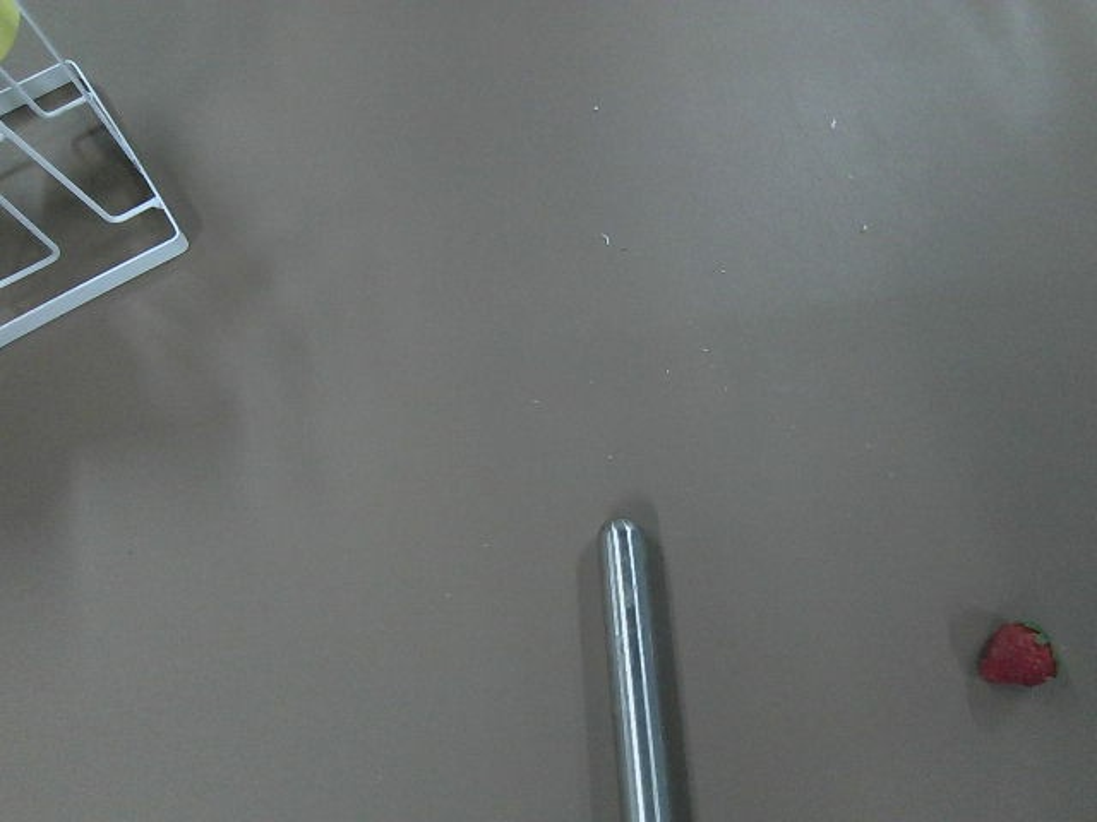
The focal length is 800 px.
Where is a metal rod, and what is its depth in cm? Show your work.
Position in the image: (635, 667)
Endpoints: (610, 673), (656, 669)
Span in pixels = √((656 - 610)² + (673 - 669)²) = 46 px
Actual span ≈ 2.2 cm
Distance from the camera = focal length · actual span / span in pixels = 800 · 2.2 / 46 = 38.3 cm
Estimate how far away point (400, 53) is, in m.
0.470
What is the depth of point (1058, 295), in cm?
46.6
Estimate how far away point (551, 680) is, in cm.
38.6
